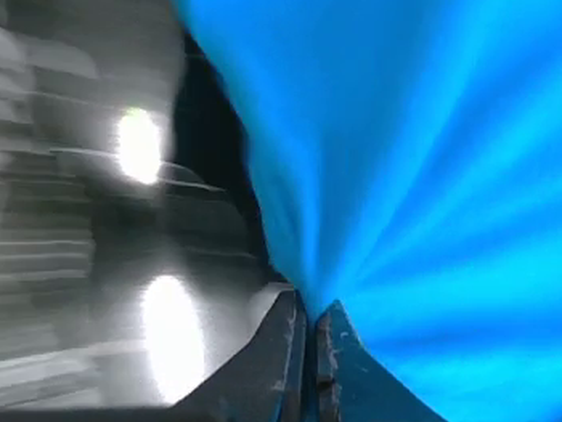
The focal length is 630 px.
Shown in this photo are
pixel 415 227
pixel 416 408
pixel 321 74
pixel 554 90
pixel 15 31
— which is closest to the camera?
pixel 416 408

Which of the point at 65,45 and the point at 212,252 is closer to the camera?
the point at 65,45

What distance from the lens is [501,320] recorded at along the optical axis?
241mm

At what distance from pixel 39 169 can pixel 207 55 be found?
5.8 cm

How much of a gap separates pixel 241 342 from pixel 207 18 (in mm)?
112

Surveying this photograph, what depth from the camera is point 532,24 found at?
227 mm

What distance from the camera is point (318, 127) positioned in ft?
0.620

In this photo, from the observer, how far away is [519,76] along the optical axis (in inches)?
9.01

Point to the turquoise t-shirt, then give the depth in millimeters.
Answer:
(496, 82), 224 millimeters

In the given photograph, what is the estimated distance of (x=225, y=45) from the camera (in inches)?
7.39

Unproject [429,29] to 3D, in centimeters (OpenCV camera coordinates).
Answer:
(4.8, -5.8, 20.0)

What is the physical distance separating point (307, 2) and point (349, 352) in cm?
12.2

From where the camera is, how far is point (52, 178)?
181mm

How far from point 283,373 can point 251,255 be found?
114mm

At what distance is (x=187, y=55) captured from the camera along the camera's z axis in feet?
0.616

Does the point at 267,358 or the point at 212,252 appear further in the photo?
the point at 212,252

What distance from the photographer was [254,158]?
0.194 metres

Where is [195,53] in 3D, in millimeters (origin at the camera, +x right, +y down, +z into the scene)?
(-25, -46, 188)
